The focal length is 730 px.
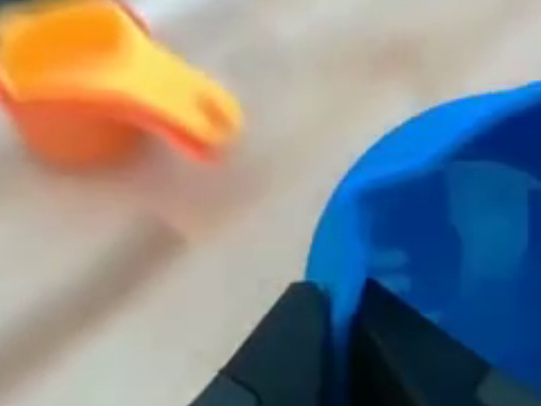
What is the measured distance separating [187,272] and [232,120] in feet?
0.249

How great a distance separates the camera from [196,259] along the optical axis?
0.350 metres

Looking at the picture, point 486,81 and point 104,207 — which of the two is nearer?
point 104,207

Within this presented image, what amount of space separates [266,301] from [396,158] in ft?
0.761

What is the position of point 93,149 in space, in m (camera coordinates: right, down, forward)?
(-0.092, -0.028, 0.376)

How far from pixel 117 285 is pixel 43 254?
4.4cm

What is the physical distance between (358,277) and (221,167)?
0.970 ft

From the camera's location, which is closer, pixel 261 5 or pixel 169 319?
pixel 169 319

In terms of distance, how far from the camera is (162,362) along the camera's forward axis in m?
0.316

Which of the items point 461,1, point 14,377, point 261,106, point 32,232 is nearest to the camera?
point 14,377

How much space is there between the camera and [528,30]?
44.8cm

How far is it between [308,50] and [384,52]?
46mm

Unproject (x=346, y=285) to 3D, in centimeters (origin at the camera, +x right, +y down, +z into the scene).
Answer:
(1.0, 1.1, 9.4)

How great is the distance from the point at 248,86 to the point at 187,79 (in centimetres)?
7.9

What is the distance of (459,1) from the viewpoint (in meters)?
0.471

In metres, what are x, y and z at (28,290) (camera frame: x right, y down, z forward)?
(-0.115, 0.041, 0.343)

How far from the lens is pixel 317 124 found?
40.3 centimetres

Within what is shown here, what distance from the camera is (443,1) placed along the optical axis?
0.471m

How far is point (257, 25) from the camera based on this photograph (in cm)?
46.4

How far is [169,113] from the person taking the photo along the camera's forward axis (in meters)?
0.340

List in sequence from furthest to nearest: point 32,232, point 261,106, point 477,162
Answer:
point 261,106, point 32,232, point 477,162

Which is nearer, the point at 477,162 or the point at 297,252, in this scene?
the point at 477,162

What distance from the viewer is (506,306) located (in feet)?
0.474
